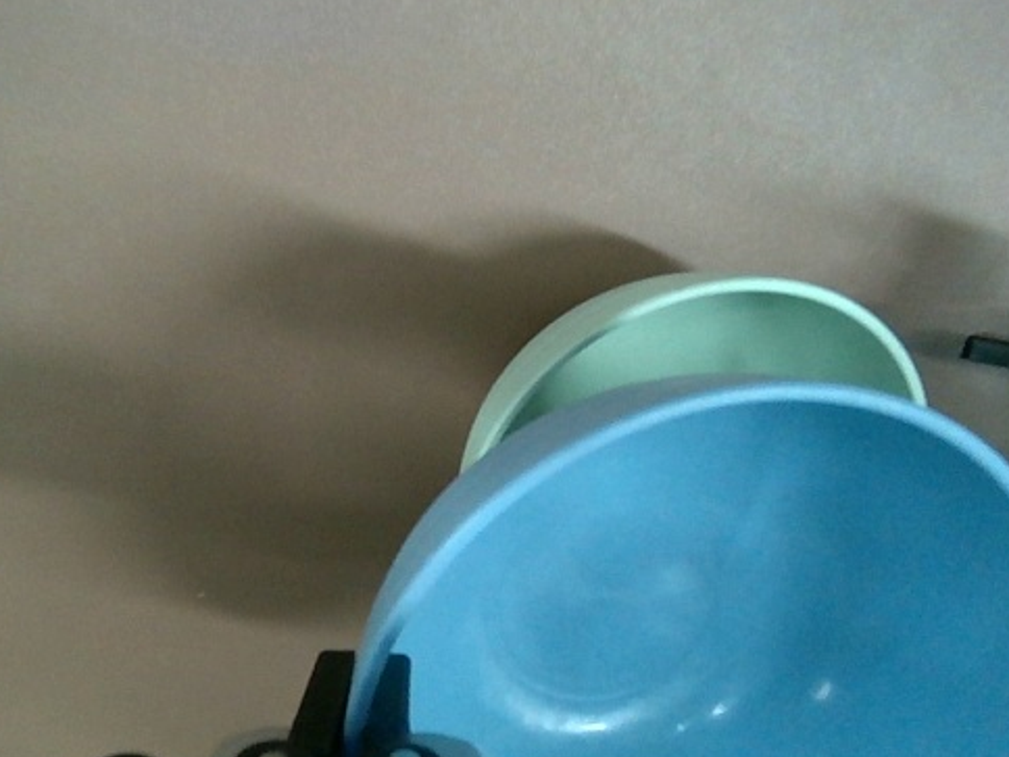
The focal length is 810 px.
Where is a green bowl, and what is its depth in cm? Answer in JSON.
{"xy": [684, 332], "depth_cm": 21.7}
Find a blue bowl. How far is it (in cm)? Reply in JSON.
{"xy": [739, 626], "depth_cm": 18.7}
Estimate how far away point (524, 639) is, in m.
0.186
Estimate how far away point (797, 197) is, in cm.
23.9
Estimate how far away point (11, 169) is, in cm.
20.5
